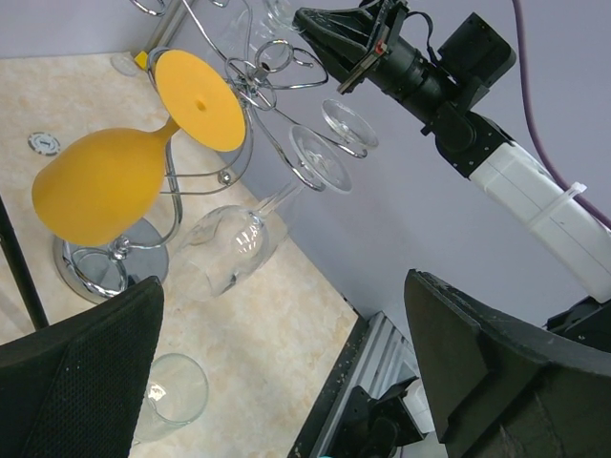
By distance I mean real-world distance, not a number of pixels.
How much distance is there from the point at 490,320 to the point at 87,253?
1.683ft

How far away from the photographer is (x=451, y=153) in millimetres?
469

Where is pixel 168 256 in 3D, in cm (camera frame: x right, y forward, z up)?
(-19.9, 59.0, -3.9)

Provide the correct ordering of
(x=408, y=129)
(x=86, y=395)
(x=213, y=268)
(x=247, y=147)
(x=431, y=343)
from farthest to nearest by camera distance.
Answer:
(x=247, y=147) → (x=408, y=129) → (x=213, y=268) → (x=431, y=343) → (x=86, y=395)

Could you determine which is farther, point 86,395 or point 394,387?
point 394,387

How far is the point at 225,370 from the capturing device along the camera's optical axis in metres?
0.566

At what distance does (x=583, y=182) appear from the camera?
66.1 cm

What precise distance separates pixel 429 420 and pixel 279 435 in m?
0.202

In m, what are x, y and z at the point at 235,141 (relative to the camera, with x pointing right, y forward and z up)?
(-0.048, 0.281, 0.060)

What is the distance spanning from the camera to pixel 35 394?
0.228 ft

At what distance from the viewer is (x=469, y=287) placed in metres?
0.804

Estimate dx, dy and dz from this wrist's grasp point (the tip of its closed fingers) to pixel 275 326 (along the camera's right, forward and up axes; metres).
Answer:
(-0.044, 0.524, -0.140)

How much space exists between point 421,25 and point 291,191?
46.9 centimetres

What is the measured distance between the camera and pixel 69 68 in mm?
673

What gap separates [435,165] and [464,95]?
299 mm

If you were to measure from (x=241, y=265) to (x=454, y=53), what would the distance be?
312 millimetres

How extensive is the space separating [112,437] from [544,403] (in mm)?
97

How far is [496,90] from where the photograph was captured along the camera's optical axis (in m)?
0.652

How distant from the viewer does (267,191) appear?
857 mm

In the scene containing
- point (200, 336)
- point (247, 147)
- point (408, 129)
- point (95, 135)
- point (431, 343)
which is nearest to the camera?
point (431, 343)

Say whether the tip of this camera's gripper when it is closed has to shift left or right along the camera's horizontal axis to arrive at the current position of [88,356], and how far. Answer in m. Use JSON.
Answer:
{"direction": "left", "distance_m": 0.042}

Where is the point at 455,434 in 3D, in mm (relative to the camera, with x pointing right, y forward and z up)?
(39, 108, -53)

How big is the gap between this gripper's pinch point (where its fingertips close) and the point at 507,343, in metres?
0.079

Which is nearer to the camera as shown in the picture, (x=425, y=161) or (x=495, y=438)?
(x=495, y=438)

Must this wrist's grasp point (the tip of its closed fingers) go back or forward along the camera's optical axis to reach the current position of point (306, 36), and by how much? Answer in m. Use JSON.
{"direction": "forward", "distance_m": 0.283}

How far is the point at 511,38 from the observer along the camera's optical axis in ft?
2.031

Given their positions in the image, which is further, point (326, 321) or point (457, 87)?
point (326, 321)
